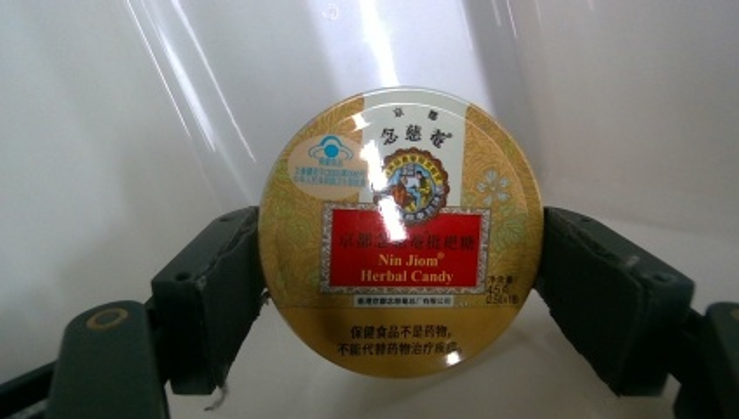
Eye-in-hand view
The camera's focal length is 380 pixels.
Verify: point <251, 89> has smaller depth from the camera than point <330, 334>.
no
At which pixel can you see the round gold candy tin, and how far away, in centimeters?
<401, 231>, 7.4 cm
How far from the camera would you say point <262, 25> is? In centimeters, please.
15.6 cm
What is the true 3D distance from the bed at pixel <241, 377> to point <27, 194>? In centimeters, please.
not found
